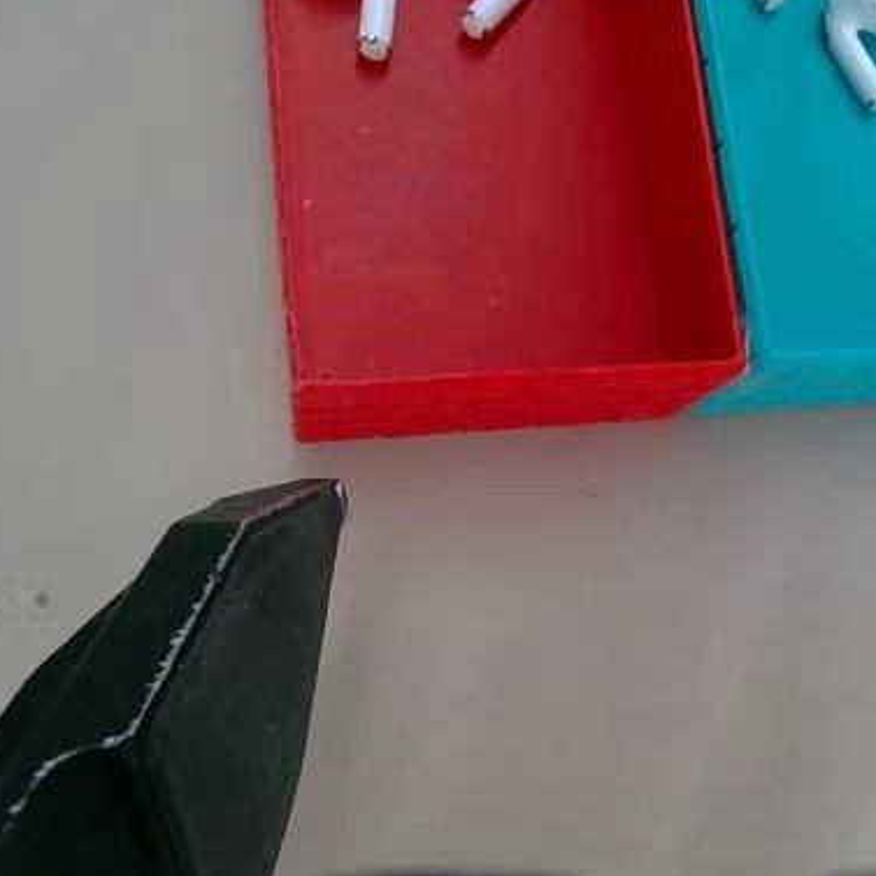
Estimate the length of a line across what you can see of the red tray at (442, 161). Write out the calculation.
Physical size: about 7.9 cm
Edge pixels: (277, 173), (711, 142)
Size in the image = sqrt((711 - 277)^2 + (173 - 142)^2) = 435 px
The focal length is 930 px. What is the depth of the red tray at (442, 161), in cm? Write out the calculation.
Distance = focal length * physical size / size in the image = 930 * 7.9 / 435 = 16.9 cm
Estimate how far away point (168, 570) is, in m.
0.068
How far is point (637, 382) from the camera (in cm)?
14.9
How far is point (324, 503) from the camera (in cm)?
9.7
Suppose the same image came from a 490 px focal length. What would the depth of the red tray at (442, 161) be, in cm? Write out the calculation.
Distance = focal length * physical size / size in the image = 490 * 7.9 / 435 = 8.9 cm
